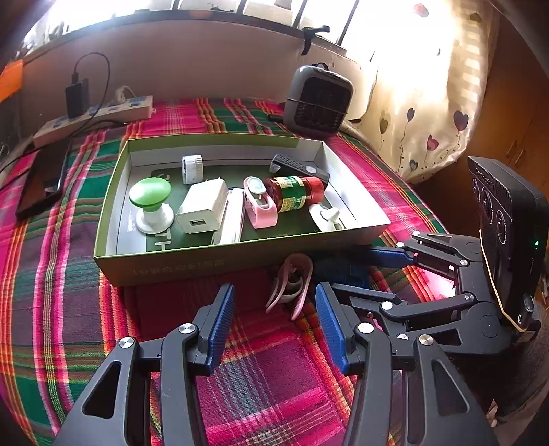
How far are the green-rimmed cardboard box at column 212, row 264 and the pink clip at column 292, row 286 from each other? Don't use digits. Six centimetres.
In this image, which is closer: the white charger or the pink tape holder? The white charger.
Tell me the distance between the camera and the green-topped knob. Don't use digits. Thirteen centimetres.
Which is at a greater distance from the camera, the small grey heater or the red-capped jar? The small grey heater.
